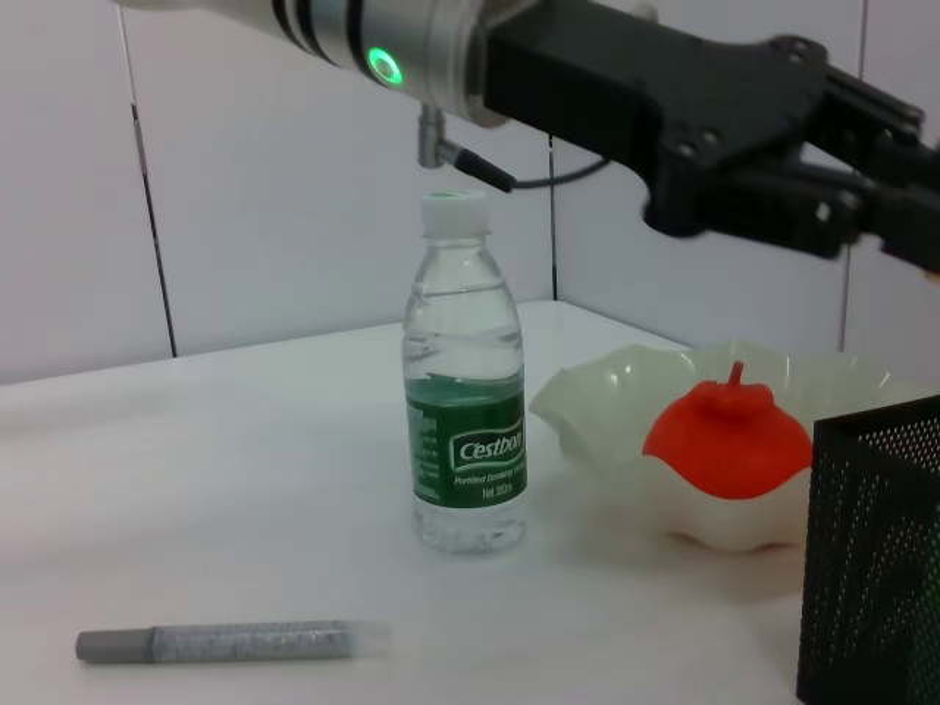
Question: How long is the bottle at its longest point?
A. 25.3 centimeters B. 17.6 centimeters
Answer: B

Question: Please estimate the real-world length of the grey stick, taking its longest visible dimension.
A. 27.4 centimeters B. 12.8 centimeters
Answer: B

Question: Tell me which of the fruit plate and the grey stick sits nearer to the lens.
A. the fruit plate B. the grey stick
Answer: B

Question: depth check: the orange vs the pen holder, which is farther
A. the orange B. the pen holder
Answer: A

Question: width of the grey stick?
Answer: 1.5 centimeters

